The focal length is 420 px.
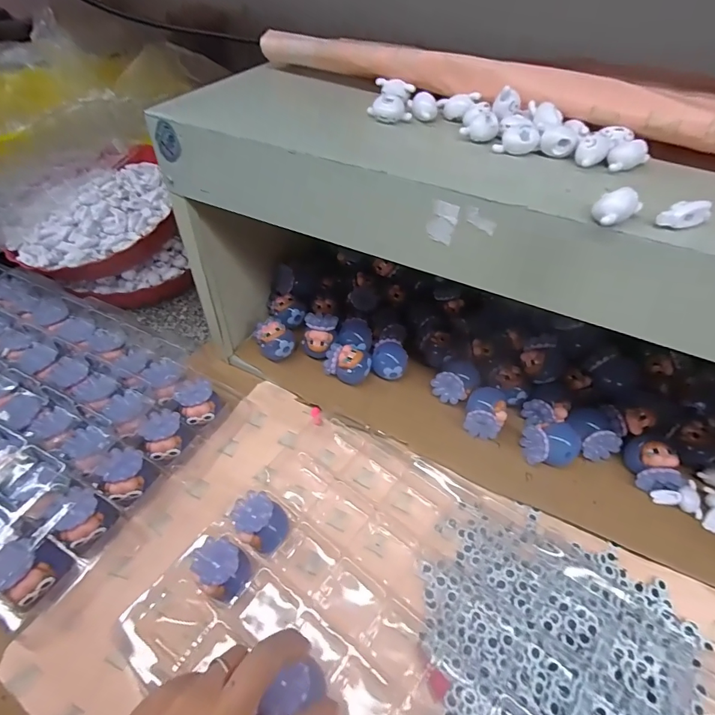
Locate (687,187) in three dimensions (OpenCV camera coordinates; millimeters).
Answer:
(203, -104, 264)

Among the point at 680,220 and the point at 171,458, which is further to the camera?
the point at 171,458

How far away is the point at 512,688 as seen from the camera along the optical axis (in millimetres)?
303

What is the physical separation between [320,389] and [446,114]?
293 millimetres

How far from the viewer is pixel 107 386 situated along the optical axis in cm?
41.9

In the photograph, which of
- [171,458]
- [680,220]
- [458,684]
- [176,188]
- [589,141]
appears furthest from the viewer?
[171,458]

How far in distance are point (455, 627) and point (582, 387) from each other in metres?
0.270

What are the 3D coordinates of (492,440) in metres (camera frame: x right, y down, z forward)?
(0.141, 0.087, 0.440)

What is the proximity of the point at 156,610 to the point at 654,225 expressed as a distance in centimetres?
42.3

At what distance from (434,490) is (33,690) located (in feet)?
1.111

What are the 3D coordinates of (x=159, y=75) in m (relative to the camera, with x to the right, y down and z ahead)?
(-0.392, -0.555, 0.829)

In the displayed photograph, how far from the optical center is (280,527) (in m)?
0.353

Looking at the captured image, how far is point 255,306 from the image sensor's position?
0.511 m

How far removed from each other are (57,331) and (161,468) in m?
0.230

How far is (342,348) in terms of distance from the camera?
0.471 meters

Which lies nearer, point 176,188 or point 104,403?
point 176,188

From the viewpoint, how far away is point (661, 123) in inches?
10.62

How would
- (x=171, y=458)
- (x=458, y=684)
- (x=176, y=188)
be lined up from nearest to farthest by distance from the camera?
1. (x=458, y=684)
2. (x=176, y=188)
3. (x=171, y=458)

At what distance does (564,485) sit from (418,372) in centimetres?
18.9

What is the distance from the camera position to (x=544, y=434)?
405 mm

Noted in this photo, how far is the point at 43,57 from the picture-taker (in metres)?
0.866

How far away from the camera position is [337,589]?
35.1 cm

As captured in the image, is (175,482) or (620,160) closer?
(620,160)
